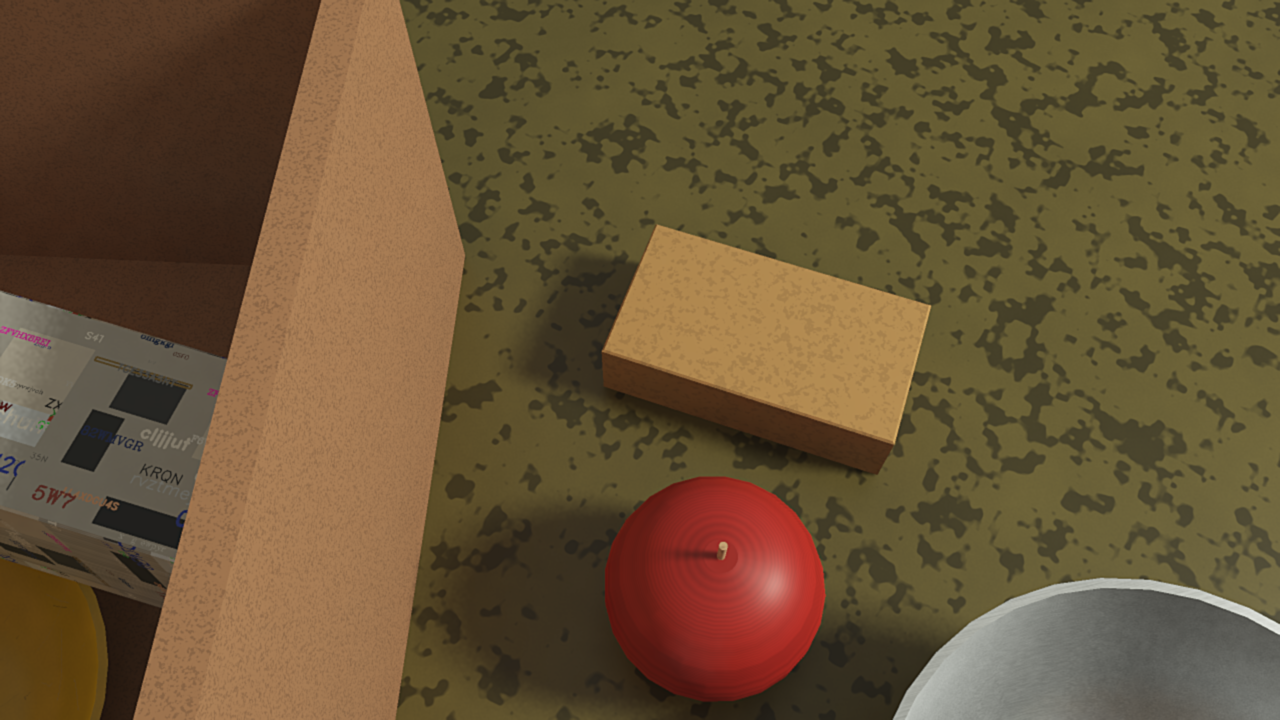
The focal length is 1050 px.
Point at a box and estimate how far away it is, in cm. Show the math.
Pixel: (766, 348)
Edges: (621, 306), (907, 391)
Size in pixels = sqrt((907 - 621)^2 + (391 - 306)^2) = 298 px
Physical size ≈ 11.2 cm
Distance = focal length * physical size / size in pixels = 1050 * 11.2 / 298 = 39.5 cm
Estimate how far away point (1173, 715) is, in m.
0.348
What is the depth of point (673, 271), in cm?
41.4
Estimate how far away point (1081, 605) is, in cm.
33.0
